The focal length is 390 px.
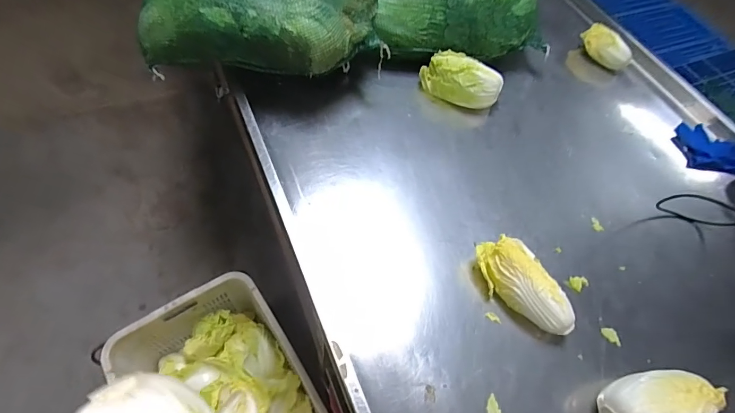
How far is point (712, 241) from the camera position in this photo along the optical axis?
702mm

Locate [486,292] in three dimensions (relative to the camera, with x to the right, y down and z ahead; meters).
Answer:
(0.207, 0.149, 0.673)

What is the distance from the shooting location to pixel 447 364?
615 mm

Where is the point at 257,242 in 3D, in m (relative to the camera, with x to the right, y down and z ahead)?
(-0.344, 0.113, 1.204)

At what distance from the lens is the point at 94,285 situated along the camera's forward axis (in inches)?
52.12

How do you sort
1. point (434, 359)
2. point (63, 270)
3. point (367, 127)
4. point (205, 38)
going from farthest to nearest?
point (63, 270) > point (367, 127) > point (205, 38) > point (434, 359)

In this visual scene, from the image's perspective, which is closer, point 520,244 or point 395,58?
point 520,244

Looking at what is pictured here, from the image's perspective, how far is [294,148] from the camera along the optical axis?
2.564 ft

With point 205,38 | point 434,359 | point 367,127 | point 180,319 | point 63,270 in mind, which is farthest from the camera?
point 63,270

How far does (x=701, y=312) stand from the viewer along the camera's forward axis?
0.640 metres

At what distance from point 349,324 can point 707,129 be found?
0.869 meters

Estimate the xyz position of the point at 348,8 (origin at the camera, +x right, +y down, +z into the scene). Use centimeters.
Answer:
(-3.7, -38.2, 74.6)

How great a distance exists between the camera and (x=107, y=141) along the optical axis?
1.500 metres

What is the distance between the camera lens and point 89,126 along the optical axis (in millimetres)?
1508

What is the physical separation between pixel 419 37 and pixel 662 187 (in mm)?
595

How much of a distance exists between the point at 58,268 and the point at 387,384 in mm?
1350

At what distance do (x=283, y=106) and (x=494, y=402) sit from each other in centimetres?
67.9

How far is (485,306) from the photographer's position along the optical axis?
66.9 cm

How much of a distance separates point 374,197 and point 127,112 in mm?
1304

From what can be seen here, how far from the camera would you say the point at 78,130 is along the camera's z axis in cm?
151.5

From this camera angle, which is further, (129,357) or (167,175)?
(167,175)

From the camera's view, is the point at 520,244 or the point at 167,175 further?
the point at 167,175

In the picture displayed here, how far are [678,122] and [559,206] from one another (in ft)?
1.187
